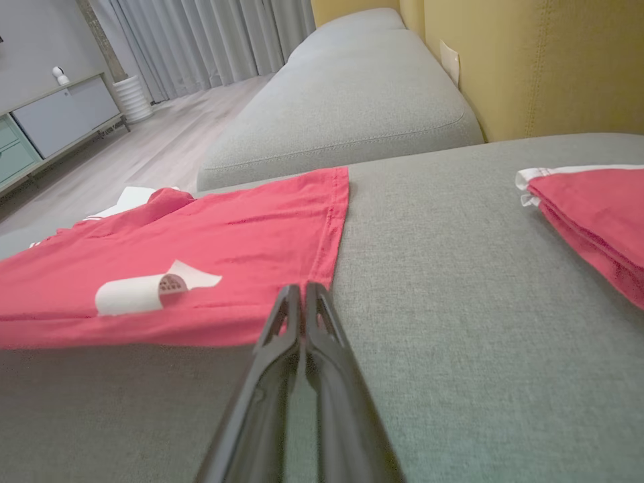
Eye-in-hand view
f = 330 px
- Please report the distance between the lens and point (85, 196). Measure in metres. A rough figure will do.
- 1.77 metres
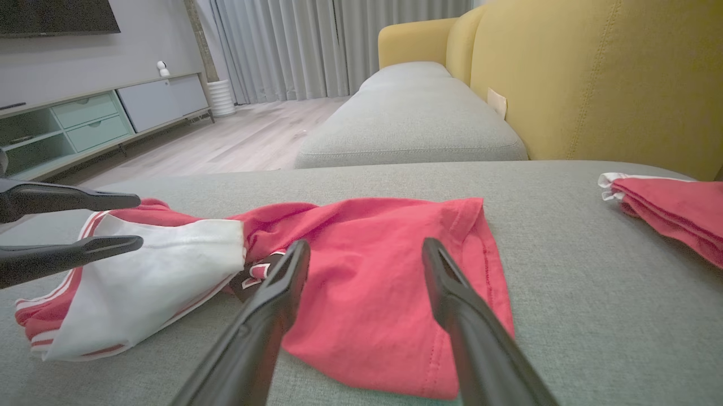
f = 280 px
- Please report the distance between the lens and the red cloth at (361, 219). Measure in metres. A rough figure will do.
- 0.24 metres
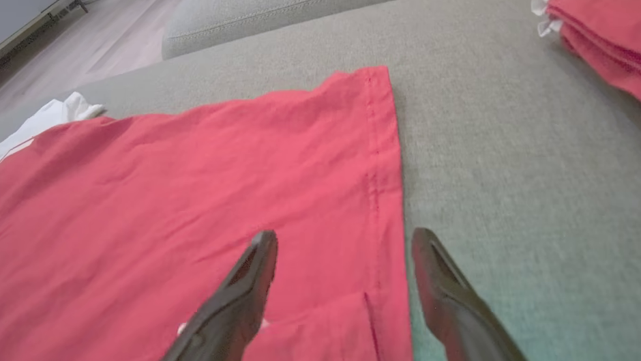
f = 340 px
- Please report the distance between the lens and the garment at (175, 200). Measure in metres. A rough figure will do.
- 0.20 metres
